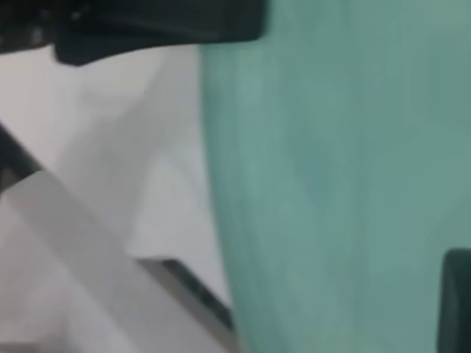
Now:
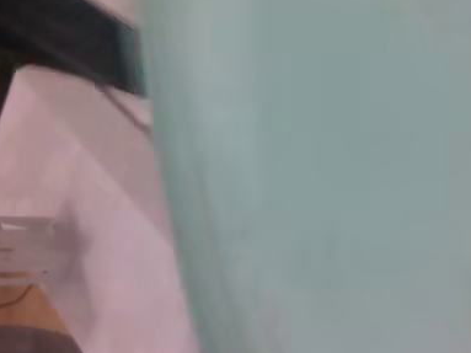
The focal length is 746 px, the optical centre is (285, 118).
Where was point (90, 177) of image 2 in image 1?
[75, 299]
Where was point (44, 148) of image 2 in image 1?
[30, 269]
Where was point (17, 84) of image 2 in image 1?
[5, 204]
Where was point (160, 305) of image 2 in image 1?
out of view
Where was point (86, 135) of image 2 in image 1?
[73, 256]
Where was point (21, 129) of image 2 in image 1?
[7, 250]
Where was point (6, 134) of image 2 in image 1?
out of view
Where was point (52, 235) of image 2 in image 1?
out of view
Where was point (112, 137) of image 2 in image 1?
[99, 256]
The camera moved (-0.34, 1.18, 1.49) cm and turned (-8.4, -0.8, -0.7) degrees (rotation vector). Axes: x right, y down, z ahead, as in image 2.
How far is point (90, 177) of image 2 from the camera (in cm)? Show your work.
Same point in image 1: (75, 299)
Lens distortion: small
Without the rotation = (75, 299) rotated by (8.4, 0.8, 0.7) degrees = (90, 184)
Parallax in y = 184 − 177 = 7 px, too small to triangulate
Depth by eye ≈ 133.6 cm
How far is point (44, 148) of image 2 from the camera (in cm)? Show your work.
Same point in image 1: (30, 269)
Lens distortion: small
Without the rotation = (30, 269) rotated by (8.4, 0.8, 0.7) degrees = (45, 154)
Parallax in y = 154 − 148 = 6 px, too small to triangulate
Depth by eye ≈ 142.6 cm
